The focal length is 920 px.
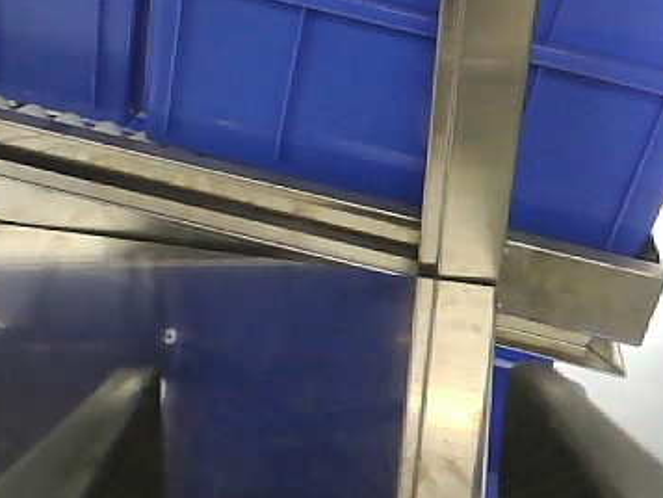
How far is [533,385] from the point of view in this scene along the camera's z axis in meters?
0.112

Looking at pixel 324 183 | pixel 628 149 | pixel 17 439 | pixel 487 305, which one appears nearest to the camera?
pixel 17 439

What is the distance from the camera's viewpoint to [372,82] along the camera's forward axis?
29.69 inches

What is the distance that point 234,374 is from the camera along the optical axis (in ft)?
1.955

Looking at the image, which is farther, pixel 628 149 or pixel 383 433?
pixel 628 149

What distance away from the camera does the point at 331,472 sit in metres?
0.519

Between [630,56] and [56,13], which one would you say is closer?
[630,56]

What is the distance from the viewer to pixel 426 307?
2.221ft

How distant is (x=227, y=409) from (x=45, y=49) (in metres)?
0.440

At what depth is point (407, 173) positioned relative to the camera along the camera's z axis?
787 mm

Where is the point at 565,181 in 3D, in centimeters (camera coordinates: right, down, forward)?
(19.5, -5.7, 76.9)

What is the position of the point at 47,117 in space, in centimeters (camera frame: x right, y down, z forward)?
(-24.8, -11.5, 80.4)

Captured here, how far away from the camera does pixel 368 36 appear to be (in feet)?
2.410

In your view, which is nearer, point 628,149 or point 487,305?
point 487,305

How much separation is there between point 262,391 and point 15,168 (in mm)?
327

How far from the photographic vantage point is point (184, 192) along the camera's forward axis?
780 millimetres

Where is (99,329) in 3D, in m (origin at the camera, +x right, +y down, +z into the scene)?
(-0.158, 0.055, 0.632)

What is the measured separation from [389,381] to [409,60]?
27.8cm

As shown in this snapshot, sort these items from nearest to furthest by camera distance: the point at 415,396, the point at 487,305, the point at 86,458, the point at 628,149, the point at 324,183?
the point at 86,458 < the point at 415,396 < the point at 487,305 < the point at 628,149 < the point at 324,183

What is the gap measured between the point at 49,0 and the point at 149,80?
0.116 m

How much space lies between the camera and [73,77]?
0.850 meters

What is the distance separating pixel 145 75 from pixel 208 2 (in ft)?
0.325

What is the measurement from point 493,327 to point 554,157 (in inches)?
7.25
